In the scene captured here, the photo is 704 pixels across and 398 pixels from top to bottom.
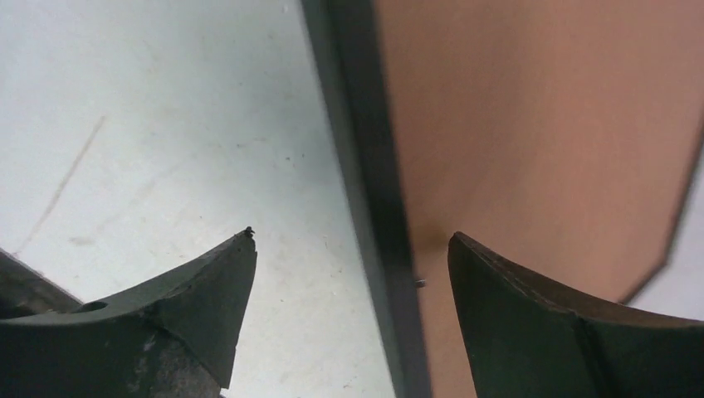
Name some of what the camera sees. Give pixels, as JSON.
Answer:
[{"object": "board", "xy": [540, 124]}]

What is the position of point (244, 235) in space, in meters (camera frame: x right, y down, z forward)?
(-0.043, 0.014, 0.137)

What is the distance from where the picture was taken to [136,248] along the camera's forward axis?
18.5 cm

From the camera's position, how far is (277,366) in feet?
0.780

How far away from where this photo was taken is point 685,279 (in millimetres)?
415

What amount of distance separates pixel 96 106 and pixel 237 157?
0.216 feet

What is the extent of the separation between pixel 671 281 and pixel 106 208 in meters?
0.542

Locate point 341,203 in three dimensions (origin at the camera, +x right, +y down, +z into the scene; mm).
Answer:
(-8, 3, 221)

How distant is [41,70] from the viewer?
151mm

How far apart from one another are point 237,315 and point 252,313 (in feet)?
0.332

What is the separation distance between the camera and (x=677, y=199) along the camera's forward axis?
35.2 cm

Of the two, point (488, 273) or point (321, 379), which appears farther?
point (321, 379)

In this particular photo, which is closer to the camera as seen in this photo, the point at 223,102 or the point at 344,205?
the point at 223,102

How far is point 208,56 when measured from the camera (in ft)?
0.567

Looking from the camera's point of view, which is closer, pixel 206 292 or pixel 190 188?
pixel 206 292

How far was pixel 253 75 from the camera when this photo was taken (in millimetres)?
183

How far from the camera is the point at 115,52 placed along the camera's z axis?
0.159 m

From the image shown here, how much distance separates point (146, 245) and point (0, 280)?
0.064m
